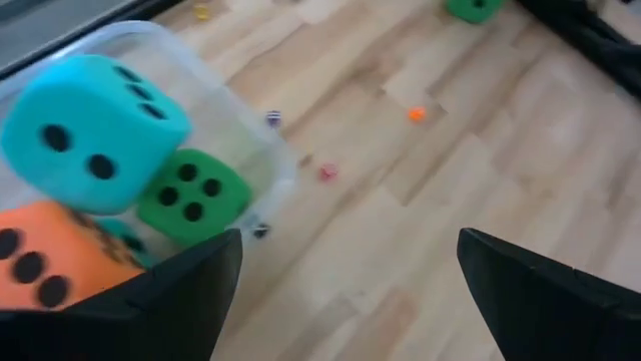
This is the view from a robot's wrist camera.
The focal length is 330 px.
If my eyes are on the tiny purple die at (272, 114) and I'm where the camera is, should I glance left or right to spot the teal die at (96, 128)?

left

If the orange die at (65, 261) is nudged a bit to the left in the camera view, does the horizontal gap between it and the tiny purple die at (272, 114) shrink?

no

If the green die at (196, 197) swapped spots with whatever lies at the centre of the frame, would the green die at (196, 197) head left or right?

right

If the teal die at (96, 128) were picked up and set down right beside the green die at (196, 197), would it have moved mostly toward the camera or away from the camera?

away from the camera

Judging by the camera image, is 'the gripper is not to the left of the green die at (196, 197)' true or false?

true

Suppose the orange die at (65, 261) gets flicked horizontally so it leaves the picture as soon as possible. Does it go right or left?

left

